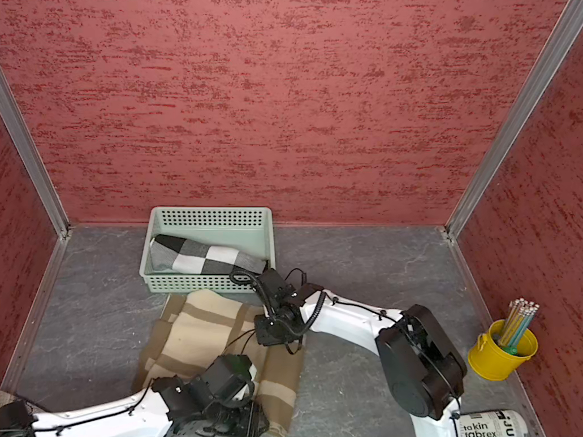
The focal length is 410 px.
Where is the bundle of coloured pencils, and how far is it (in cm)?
(522, 311), 84.1 cm
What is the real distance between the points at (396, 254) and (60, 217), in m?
0.99
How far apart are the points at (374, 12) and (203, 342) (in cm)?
78.5
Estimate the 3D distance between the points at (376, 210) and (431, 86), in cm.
38.1
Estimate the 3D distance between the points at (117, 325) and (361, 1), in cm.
87.8
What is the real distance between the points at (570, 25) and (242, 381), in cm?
94.1
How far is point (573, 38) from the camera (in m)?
0.83
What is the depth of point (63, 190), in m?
1.18
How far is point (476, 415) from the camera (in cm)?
84.8
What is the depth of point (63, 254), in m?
1.20
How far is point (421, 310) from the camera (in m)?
0.57
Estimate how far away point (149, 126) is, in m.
1.00
